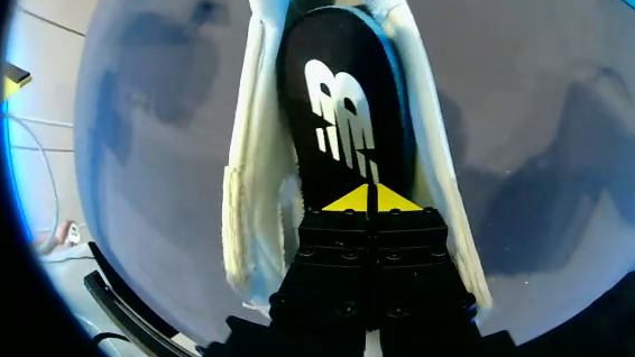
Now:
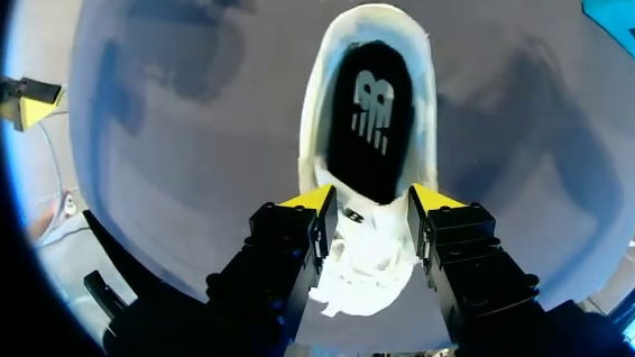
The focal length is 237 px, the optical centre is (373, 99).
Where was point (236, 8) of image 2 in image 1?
[211, 23]
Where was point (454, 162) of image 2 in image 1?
[476, 179]
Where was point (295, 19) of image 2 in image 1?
hidden
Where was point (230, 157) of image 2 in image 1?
[207, 187]
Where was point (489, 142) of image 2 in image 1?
[517, 147]
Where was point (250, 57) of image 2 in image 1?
[223, 73]
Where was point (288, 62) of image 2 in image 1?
hidden
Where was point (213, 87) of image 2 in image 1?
[189, 108]
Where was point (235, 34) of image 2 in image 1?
[209, 50]
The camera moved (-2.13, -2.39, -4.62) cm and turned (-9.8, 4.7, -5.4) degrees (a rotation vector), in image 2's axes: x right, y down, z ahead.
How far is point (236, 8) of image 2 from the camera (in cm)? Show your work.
Same point in image 1: (211, 23)
Lens distortion: too large to triangulate
Depth: about 19.8 cm
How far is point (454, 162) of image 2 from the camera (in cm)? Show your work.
Same point in image 1: (476, 179)
Lens distortion: too large to triangulate
Depth: about 21.8 cm
